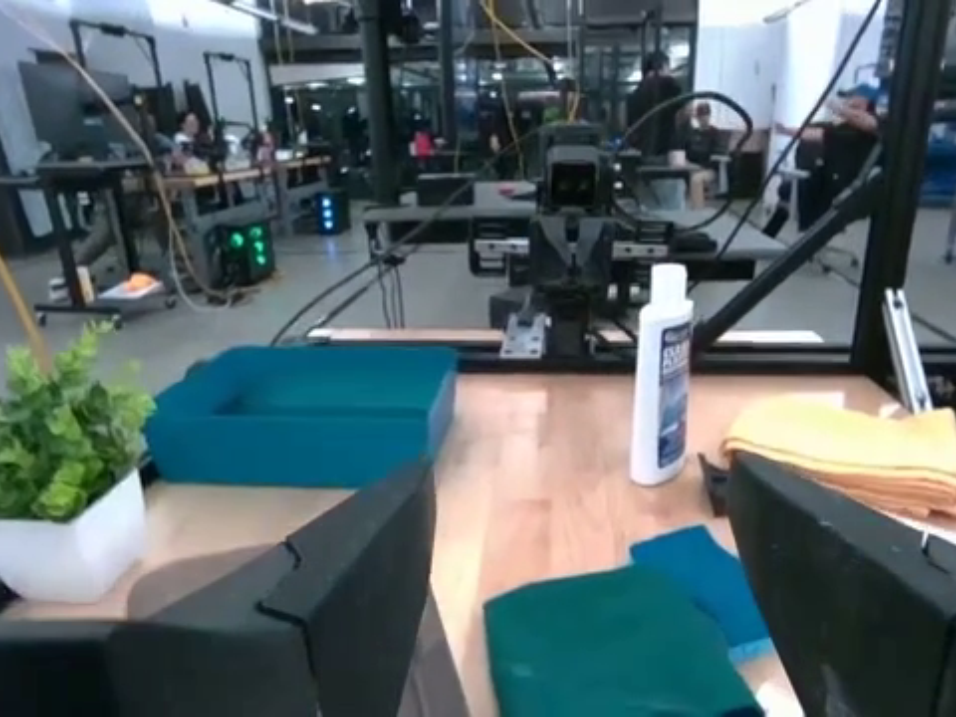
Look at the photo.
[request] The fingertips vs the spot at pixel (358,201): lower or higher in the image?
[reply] Lower.
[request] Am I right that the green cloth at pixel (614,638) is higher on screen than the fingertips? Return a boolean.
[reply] False.
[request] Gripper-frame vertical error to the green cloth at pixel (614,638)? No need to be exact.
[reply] 20 cm down.
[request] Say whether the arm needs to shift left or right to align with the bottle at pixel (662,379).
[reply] Right.
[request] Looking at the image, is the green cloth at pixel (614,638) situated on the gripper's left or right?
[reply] Right.
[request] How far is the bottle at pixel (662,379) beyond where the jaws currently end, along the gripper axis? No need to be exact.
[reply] Approx. 38 cm.
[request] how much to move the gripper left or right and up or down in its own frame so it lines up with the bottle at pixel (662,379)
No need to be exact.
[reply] 10 cm right, then 13 cm down.
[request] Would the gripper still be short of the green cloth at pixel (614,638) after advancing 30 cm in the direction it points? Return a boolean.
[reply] False
